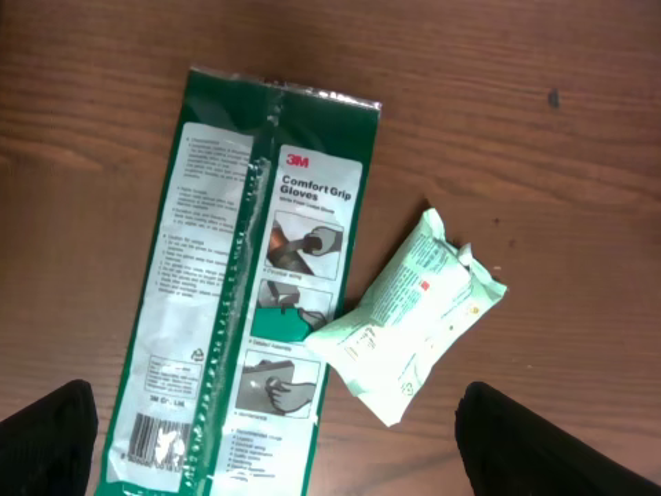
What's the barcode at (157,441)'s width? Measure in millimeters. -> 33 mm
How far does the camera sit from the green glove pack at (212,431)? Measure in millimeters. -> 282 mm
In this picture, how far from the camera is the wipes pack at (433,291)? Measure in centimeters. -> 28.6 cm
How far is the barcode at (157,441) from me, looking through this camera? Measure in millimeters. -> 278 mm
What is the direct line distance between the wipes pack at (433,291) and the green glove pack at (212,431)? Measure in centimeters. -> 16.6 cm
